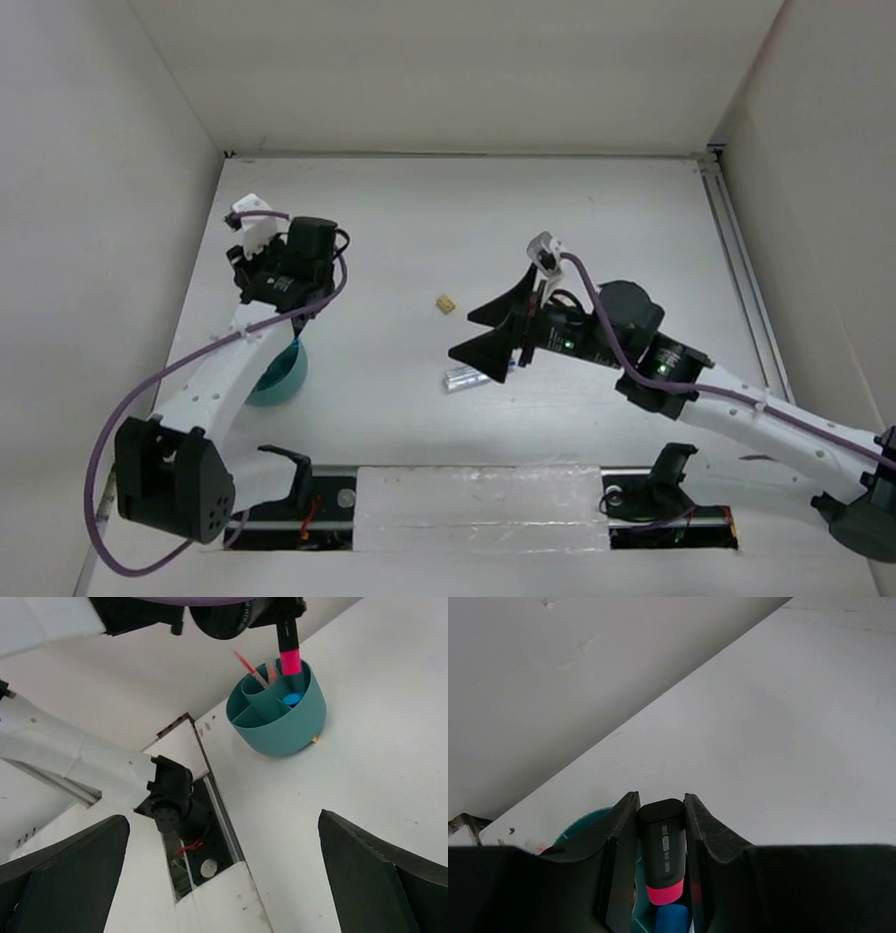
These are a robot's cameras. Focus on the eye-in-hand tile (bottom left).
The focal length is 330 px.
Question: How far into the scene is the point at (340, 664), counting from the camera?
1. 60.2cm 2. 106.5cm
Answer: 1. 60.2cm

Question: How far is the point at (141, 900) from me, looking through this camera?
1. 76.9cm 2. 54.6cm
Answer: 2. 54.6cm

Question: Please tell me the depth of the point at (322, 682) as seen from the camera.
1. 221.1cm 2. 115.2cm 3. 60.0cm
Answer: 3. 60.0cm

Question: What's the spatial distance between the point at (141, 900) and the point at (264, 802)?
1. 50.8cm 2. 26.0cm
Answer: 2. 26.0cm

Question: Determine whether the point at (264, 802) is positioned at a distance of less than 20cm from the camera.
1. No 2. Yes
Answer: 1. No

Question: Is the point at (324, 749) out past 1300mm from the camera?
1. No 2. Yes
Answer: 1. No

